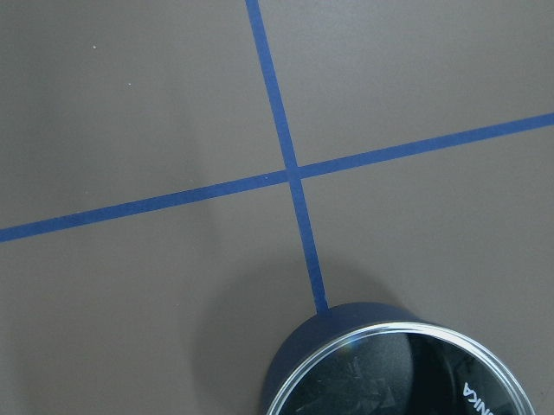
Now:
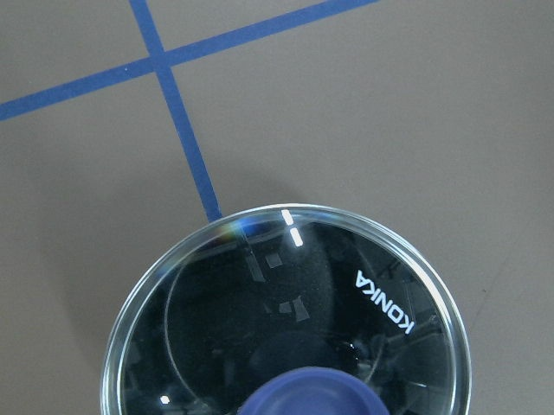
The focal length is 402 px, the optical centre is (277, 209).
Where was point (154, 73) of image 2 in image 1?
[287, 182]
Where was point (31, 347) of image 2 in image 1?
[158, 396]
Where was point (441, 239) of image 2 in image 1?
[507, 343]
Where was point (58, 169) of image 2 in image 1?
[202, 250]
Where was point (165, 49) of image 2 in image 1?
[298, 165]
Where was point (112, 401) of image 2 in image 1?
out of view
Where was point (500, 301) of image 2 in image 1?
out of view
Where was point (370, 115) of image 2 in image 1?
[457, 233]
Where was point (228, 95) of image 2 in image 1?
[344, 206]
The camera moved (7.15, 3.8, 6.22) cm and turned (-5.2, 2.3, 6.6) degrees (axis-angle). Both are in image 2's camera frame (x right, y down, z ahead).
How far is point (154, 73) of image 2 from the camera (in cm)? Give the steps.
In image 1: (287, 182)
Lens distortion: small
With the camera's turn undone = (287, 182) rotated by (5.2, -2.3, -6.6) degrees = (266, 145)
Shift in x = 266 − 154 = 112 px
Pixels from centre = 266 − 277 = -11 px
Depth = (focal length × move right − pixels from centre × move ahead) / shift = (402 × 7.15 − (-11) × 6.22) / 112 = (2874.3 − (-68.42)) / 112 = 2942.72 / 112 = 26.3 cm
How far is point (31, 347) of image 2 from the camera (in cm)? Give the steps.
In image 1: (158, 396)
Lens distortion: small
With the camera's turn undone = (158, 396) rotated by (5.2, -2.3, -6.6) degrees = (165, 368)
Shift in x = 165 − 31 = 134 px
Pixels from centre = 165 − 277 = -112 px
Depth = (focal length × move right − pixels from centre × move ahead) / shift = (402 × 7.15 − (-112) × 6.22) / 134 = (2874.3 − (-696.64)) / 134 = 3570.94 / 134 = 26.6 cm
